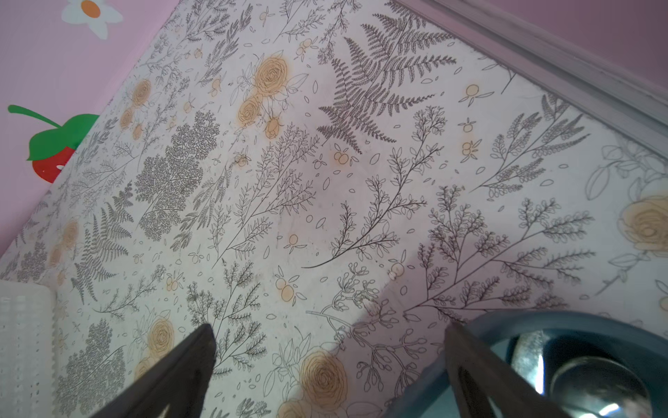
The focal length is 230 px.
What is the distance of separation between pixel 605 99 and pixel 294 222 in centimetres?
22.3

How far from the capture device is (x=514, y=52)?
166 millimetres

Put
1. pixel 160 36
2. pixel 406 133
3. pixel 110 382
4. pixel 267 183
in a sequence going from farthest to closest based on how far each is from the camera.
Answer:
pixel 160 36
pixel 110 382
pixel 267 183
pixel 406 133

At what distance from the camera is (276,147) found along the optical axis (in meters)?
0.228

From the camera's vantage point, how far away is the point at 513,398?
61 millimetres

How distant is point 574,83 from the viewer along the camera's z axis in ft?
0.494

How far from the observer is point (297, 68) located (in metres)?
0.234

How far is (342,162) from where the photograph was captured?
0.199 meters

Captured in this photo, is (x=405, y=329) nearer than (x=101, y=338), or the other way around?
(x=405, y=329)

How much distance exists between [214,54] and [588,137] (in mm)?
357

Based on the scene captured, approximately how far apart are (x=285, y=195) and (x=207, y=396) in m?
0.183

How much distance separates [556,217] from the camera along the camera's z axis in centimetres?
14.2

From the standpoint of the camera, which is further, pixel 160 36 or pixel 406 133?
pixel 160 36

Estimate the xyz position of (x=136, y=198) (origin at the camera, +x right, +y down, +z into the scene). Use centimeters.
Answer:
(-24.4, -0.7, 29.4)

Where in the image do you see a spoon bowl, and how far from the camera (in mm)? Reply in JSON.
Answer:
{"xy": [598, 385], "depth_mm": 115}

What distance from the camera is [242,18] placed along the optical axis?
0.277 metres

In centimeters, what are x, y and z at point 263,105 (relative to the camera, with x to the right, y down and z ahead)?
(-6.9, -9.5, 24.2)

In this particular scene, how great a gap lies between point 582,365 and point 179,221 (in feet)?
1.090
